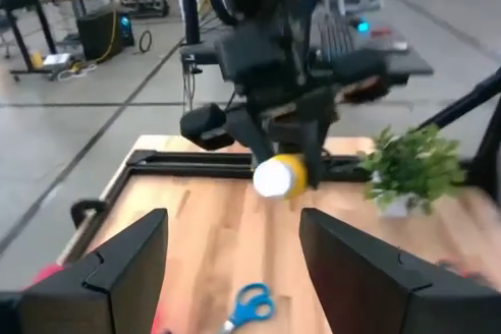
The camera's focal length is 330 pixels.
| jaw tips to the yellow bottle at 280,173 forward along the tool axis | 11.7 cm |
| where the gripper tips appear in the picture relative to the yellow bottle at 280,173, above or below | Below |
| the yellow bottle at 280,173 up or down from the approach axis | Down |
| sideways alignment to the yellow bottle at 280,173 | Right 4.1 cm |
